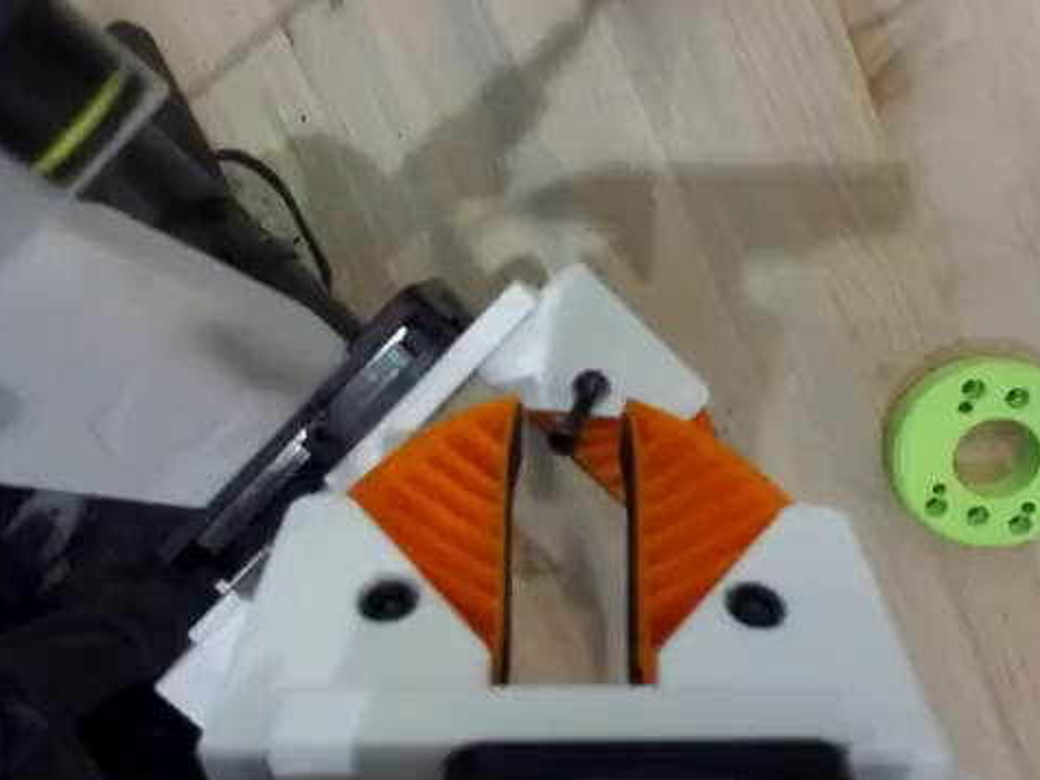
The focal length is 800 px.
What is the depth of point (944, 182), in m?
0.356
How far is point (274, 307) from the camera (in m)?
0.185
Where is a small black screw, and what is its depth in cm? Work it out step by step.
Location: (590, 384)
Opposite edges: (554, 451), (599, 373)
Apparent size = sqrt((599 - 554)**2 + (451 - 373)**2) = 90 px
Real size ~ 2.5 cm
Depth = focal length * real size / apparent size = 800 * 2.5 / 90 = 22.2 cm
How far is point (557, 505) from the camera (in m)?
0.410
